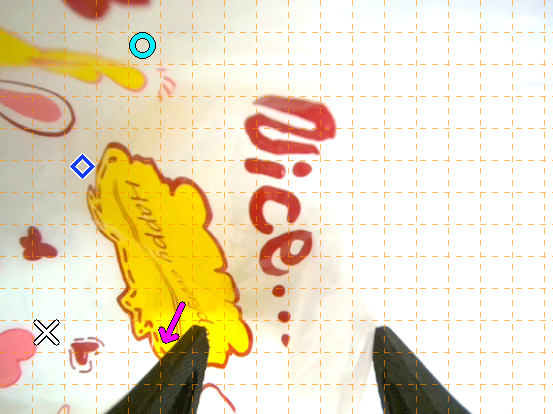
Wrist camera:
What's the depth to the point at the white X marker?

Around 129 mm.

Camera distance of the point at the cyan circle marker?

Its depth is about 98 mm.

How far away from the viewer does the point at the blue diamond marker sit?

110 mm from the camera.

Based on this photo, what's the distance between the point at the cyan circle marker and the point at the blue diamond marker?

That's roughly 56 mm.

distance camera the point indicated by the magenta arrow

128 mm from the camera.

